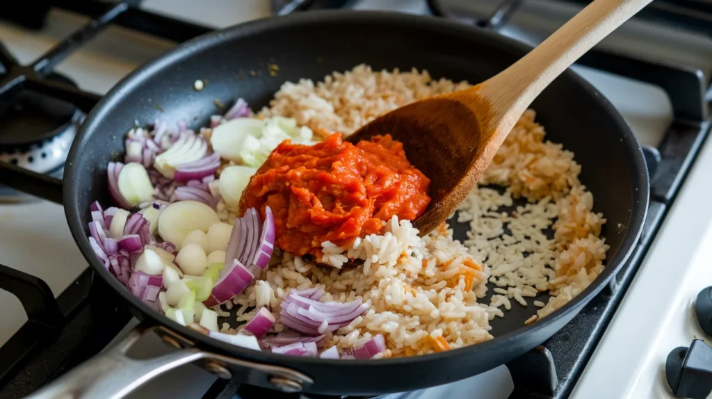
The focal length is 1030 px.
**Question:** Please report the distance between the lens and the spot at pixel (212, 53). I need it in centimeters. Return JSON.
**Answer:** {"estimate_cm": 54.1}

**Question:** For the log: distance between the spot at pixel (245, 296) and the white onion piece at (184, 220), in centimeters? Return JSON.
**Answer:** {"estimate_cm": 5.3}

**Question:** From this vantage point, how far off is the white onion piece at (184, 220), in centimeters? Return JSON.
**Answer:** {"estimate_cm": 49.0}

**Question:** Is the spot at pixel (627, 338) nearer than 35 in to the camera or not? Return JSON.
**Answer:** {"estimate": true}

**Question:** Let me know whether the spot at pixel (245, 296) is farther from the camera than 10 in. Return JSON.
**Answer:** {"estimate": true}

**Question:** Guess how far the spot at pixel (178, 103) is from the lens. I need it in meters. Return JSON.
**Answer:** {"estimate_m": 0.539}

